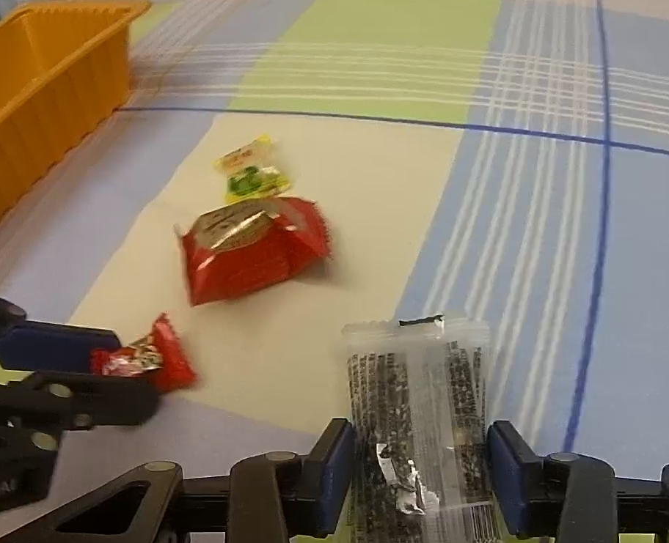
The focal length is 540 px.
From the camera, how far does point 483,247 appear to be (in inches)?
8.55

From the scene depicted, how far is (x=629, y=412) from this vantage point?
0.159 metres

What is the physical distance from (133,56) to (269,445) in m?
0.362

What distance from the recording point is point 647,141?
23.9cm

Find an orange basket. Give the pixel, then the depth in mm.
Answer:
[56, 89], 293 mm

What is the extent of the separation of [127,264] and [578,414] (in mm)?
209

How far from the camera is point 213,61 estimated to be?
369 millimetres

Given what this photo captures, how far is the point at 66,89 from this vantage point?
0.989 ft

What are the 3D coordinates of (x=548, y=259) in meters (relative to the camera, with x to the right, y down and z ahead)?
(0.084, -0.005, 0.207)

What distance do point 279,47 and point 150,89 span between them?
3.83 inches

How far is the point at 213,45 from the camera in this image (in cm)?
38.7

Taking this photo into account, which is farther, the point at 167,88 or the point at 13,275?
the point at 167,88

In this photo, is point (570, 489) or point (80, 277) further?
point (80, 277)

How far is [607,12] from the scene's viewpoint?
332mm

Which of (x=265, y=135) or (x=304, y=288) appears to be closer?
(x=304, y=288)

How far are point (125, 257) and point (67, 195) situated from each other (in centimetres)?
8.6

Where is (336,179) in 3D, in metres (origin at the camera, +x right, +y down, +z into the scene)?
(0.000, -0.044, 0.260)

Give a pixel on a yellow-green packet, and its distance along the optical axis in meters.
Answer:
[250,173], 0.261 meters

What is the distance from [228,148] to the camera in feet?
0.970

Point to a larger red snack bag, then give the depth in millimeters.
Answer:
(254, 250), 208 millimeters
